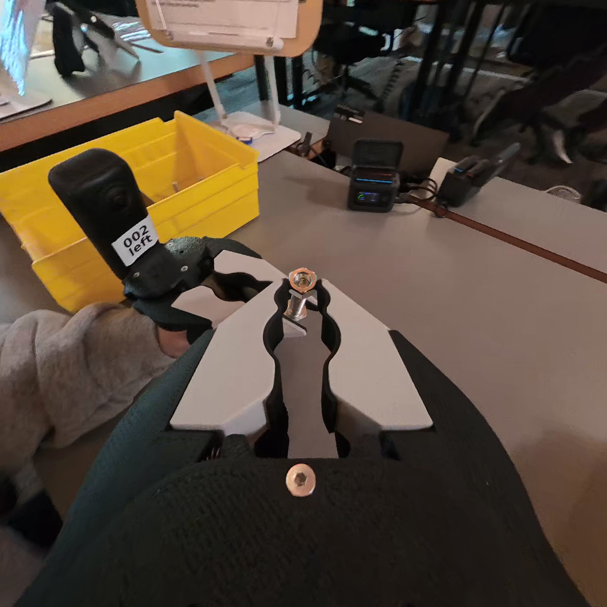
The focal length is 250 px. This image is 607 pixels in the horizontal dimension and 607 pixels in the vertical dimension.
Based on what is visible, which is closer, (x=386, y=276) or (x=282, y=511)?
(x=282, y=511)

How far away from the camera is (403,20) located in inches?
48.73

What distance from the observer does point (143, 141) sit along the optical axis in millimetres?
411

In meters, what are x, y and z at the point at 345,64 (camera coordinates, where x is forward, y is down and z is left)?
(1.948, -1.832, -0.320)

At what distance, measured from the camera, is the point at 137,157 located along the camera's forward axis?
416 millimetres

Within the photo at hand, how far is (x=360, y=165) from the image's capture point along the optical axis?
42.1 centimetres

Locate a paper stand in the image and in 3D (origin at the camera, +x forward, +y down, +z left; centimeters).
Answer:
[246, 125], at (59.9, -41.9, 13.4)

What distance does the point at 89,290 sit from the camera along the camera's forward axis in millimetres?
290

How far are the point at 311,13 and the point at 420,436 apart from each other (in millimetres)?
594

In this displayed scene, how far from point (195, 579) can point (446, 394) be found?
6.7 centimetres

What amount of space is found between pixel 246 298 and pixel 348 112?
0.534 m

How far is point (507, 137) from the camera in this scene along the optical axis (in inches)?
74.96

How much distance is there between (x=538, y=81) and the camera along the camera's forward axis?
1085mm

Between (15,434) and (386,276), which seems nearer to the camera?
(15,434)

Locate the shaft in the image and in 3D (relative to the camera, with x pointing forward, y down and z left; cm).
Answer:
[296, 310], at (16.9, 0.5, 0.5)

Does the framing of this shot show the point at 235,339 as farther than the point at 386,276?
No

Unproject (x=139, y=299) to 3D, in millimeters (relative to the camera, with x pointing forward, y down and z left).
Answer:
(199, -3, 128)

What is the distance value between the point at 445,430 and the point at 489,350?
29.4cm

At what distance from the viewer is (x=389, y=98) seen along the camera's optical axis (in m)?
2.306
